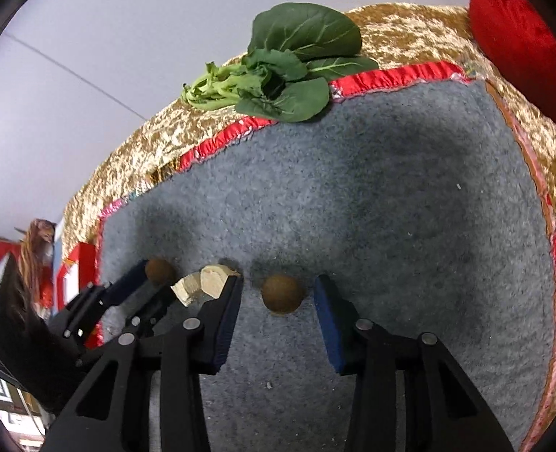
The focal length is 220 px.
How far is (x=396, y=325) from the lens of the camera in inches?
3.58

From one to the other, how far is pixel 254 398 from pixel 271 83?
0.202m

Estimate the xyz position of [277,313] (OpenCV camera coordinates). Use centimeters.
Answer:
(0.0, 4.6, 11.2)

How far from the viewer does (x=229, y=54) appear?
197mm

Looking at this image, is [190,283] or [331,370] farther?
[190,283]

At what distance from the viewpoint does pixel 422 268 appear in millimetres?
91

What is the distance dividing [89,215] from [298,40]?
0.391 meters

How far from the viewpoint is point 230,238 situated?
0.142m

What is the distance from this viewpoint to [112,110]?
22.5 cm

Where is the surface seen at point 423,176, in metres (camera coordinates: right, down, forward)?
(0.074, -0.025, 0.094)

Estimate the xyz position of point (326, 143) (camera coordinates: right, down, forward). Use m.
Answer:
(0.027, -0.046, 0.119)

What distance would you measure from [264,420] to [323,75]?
231 millimetres

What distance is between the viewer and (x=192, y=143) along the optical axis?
0.186 meters

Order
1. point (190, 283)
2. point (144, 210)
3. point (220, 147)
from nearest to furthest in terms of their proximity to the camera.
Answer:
point (190, 283) → point (220, 147) → point (144, 210)

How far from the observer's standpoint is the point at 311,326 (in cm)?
11.1

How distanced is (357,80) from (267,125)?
0.066 meters

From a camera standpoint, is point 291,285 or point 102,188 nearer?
point 291,285

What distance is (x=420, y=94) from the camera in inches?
3.71

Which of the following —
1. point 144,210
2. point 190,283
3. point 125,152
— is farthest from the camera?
point 125,152

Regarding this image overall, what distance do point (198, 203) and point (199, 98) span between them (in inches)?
4.67

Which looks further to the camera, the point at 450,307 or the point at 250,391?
the point at 250,391

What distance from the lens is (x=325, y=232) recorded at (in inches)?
4.55

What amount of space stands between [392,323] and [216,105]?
0.727ft
